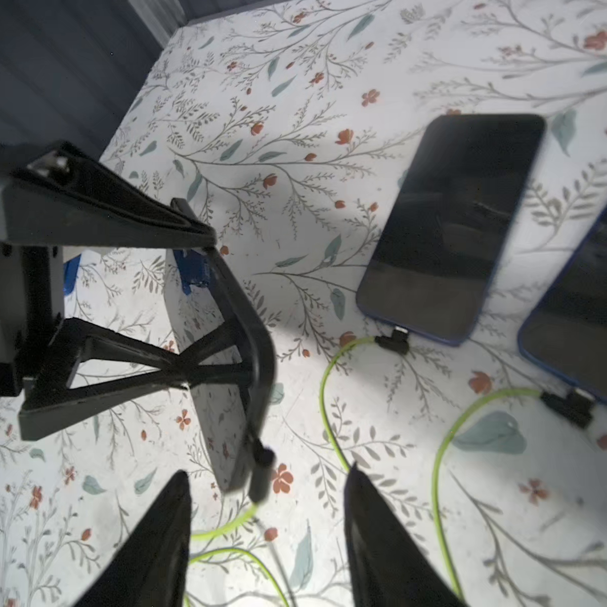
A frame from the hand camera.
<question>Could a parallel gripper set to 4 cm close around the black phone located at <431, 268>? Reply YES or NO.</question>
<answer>NO</answer>
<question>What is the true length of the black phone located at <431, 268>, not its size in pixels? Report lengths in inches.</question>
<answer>My estimate is 5.9 in.</answer>
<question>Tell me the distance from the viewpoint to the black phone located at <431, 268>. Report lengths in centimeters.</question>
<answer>Somewhere near 21.4 cm.</answer>
